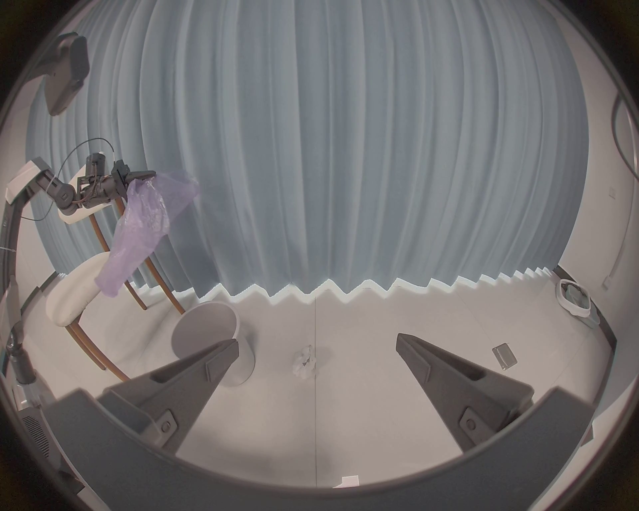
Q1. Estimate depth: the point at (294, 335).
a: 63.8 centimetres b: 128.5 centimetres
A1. a

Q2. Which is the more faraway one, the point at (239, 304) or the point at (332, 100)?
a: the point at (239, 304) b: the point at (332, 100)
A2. a

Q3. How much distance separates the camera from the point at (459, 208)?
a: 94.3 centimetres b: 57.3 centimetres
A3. b

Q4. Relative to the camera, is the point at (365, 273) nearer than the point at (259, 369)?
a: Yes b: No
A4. b

